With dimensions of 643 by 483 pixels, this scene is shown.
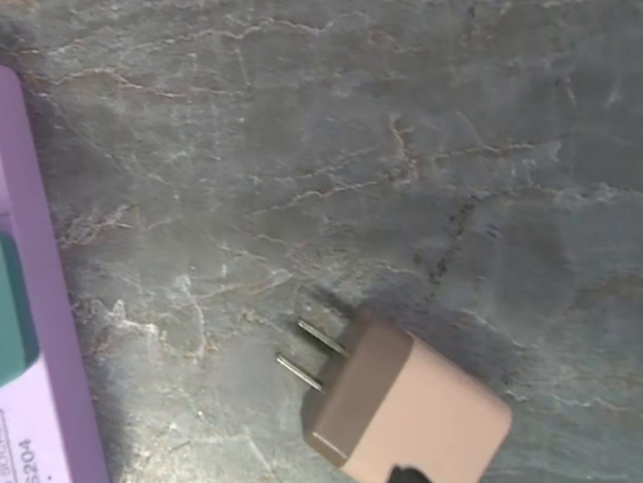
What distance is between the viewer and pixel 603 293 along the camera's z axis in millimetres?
221

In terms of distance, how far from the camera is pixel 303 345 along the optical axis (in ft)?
0.709

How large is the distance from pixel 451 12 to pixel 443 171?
1.92 inches

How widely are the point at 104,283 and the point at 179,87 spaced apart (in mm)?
71

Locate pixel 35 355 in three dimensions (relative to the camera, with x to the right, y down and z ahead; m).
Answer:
(-0.087, 0.034, 0.177)

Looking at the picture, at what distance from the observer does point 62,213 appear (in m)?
0.208

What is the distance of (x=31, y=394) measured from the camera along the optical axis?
18.1cm

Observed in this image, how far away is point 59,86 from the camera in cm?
20.5

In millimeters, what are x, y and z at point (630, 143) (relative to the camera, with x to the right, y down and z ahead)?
(89, -30, 218)

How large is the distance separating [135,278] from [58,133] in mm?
58

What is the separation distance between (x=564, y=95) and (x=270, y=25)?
0.094 meters

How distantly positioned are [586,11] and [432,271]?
0.090 m

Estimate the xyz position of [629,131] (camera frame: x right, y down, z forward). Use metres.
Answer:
(0.089, -0.033, 0.218)

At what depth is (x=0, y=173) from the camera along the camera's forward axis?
0.177 meters

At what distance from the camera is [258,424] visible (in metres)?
0.217

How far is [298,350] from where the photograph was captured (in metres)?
0.216

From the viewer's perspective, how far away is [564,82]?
0.216 meters

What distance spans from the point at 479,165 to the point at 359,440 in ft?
0.292
